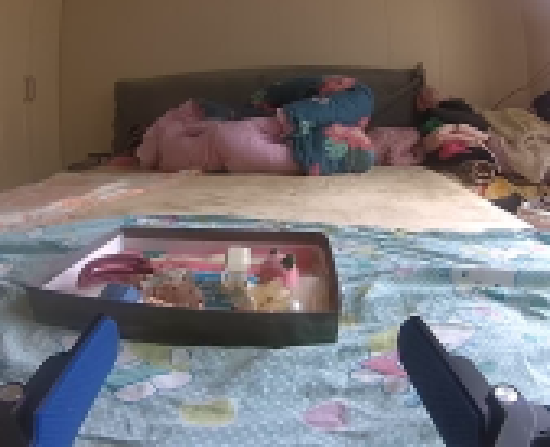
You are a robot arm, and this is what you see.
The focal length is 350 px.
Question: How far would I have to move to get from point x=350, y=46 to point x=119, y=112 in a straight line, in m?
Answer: 1.71 metres or so.

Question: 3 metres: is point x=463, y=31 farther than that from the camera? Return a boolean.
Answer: False

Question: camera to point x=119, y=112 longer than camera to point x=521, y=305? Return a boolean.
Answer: True

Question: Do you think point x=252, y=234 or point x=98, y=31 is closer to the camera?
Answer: point x=252, y=234

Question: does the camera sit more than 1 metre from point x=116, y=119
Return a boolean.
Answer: True

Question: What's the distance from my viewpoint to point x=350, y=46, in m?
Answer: Somewhere near 2.14 metres.

